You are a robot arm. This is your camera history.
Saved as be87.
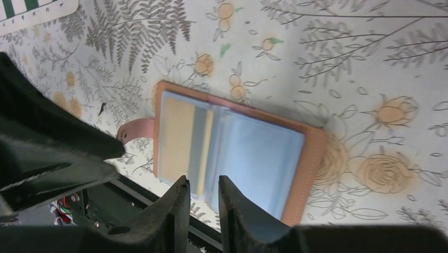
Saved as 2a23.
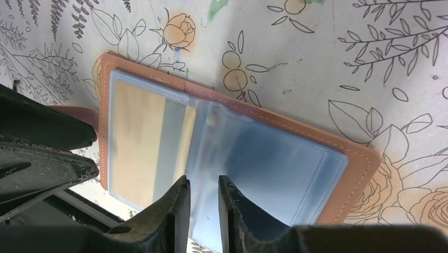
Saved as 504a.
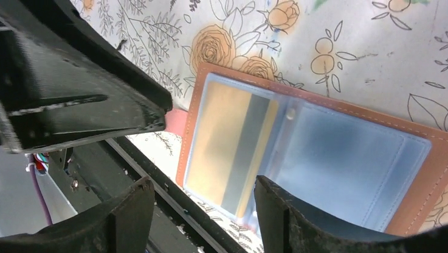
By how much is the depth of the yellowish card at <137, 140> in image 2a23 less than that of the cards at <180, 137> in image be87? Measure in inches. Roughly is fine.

3 inches.

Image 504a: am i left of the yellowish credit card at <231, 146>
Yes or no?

Yes.

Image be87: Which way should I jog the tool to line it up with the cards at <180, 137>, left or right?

Left.

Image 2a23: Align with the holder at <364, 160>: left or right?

Right.

